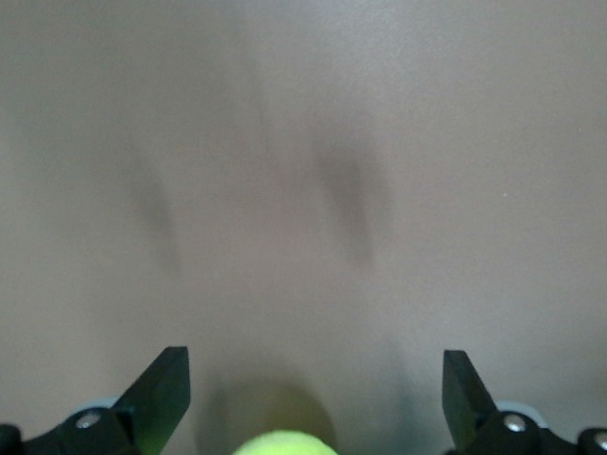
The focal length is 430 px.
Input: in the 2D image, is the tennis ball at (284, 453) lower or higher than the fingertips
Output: The tennis ball at (284, 453) is lower in the 2D image.
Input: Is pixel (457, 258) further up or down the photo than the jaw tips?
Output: Pixel (457, 258) is further up in the photo.
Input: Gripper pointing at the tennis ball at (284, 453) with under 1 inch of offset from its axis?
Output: Nope.
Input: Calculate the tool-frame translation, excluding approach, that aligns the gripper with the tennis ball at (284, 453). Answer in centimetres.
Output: Move the gripper 1.9 centimetres to the left and 6.2 centimetres down.
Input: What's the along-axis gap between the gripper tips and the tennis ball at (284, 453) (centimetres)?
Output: 3.1 centimetres in the pointing direction.
